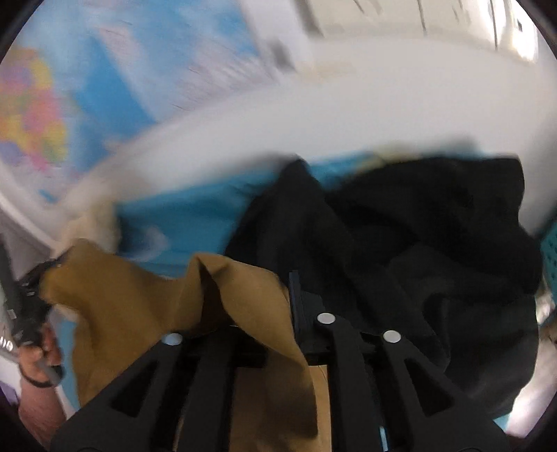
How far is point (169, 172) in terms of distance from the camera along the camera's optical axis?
0.264 metres

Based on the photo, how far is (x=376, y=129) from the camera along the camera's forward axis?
176 millimetres

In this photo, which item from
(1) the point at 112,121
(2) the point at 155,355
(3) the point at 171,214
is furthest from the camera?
(3) the point at 171,214

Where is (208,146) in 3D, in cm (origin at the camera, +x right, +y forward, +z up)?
(-7.8, 22.4, 9.4)

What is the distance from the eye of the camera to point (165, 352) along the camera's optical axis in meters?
0.058

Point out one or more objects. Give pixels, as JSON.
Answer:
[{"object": "teal basket", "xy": [548, 243]}]

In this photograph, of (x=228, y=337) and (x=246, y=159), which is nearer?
(x=228, y=337)

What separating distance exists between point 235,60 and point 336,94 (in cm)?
9.2

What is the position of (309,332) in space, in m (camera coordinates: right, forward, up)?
(0.013, 0.077, -0.041)

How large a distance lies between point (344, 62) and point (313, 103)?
0.049 metres

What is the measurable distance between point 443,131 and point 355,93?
0.103m

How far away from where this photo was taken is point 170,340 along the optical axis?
0.210 ft

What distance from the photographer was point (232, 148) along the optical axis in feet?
0.737

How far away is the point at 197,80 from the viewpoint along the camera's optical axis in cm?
15.2

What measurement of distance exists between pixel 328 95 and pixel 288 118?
0.045 m

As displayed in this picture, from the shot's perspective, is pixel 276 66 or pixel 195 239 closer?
pixel 276 66

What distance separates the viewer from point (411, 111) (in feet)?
0.486

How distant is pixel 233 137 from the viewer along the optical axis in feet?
0.692
